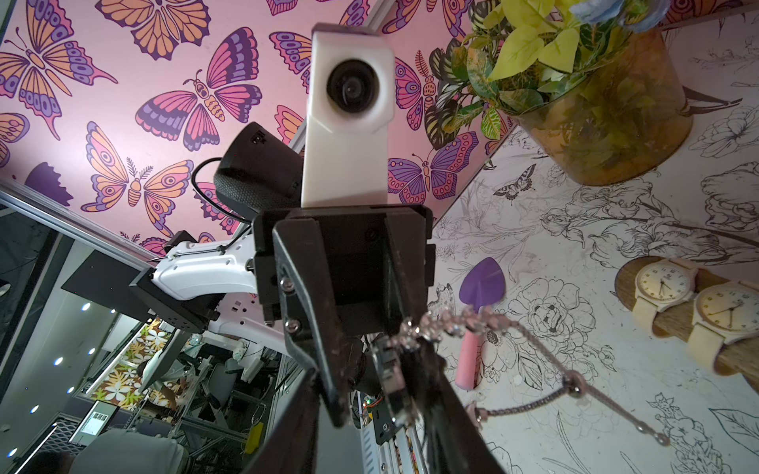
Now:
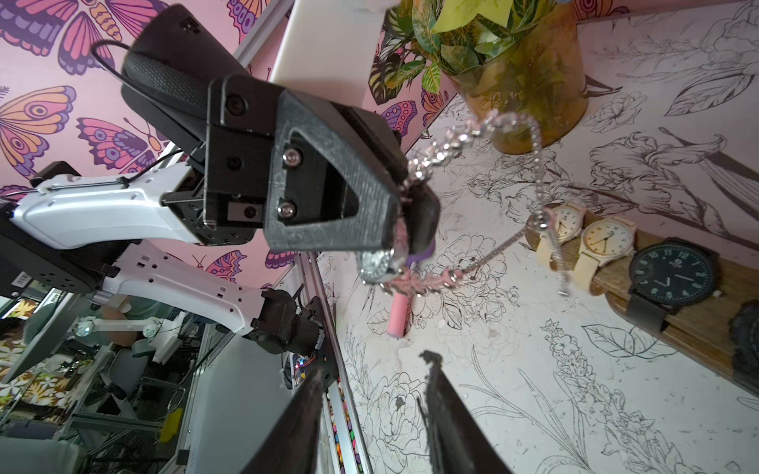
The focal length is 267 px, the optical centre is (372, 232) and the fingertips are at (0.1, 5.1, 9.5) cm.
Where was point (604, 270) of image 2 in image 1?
[733, 349]
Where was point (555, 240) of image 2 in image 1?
[656, 303]
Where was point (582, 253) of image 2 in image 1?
[697, 324]
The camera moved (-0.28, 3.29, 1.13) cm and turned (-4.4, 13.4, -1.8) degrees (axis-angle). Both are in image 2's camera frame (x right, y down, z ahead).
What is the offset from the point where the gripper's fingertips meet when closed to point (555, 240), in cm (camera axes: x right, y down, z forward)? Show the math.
Match in image 1: (656, 303)
Lens distortion: small, but non-square pixels can throw off triangulation
Depth by eye ≈ 23.7 cm
Right of the camera = (x - centre x) × depth / focal length = (555 - 372) × 23.7 / 267 = 16.2 cm
Down from the camera = (y - centre y) × depth / focal length = (240 - 232) × 23.7 / 267 = 0.7 cm
From the fingertips = (right, down, depth) - fingertips = (16.2, 0.7, 23.7) - (0.1, 5.1, 9.5) = (16.1, -4.4, 14.2) cm
If I closed now, would that point be between the fingertips? no
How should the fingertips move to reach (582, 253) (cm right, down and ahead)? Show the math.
Match in image 1: (697, 324)
Lens distortion: small, but non-square pixels can throw off triangulation
Depth by eye ≈ 22.3 cm
Right of the camera = (x - centre x) × depth / focal length = (582 - 372) × 22.3 / 267 = 17.5 cm
Down from the camera = (y - centre y) × depth / focal length = (253 - 232) × 22.3 / 267 = 1.8 cm
From the fingertips = (right, down, depth) - fingertips = (17.5, 1.8, 22.3) - (0.1, 5.1, 9.5) = (17.4, -3.3, 12.8) cm
If I closed now, would that point be between the fingertips? no
